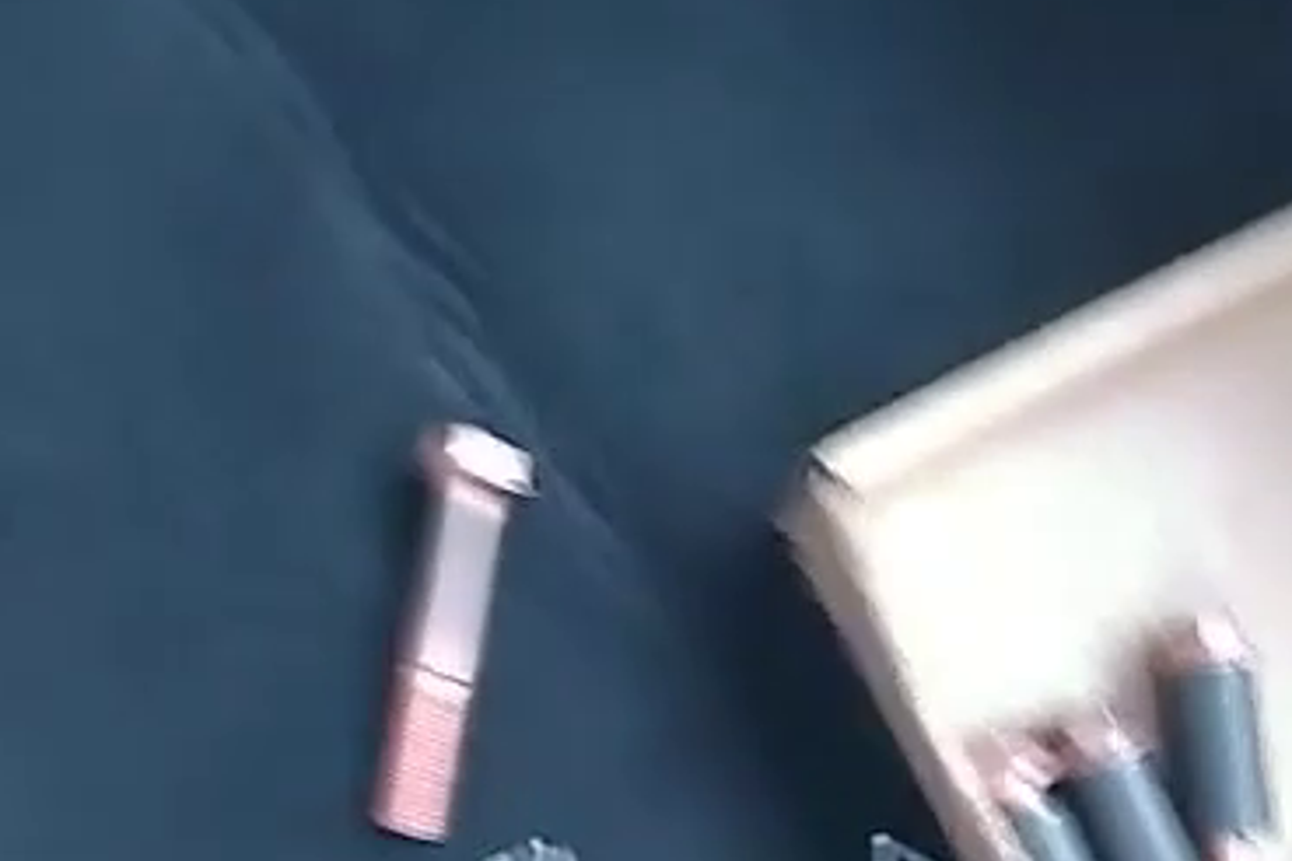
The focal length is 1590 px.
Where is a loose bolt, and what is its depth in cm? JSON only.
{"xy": [432, 684], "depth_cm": 30.6}
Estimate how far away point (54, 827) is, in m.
0.296
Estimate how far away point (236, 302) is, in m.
0.314
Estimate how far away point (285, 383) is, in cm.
31.3
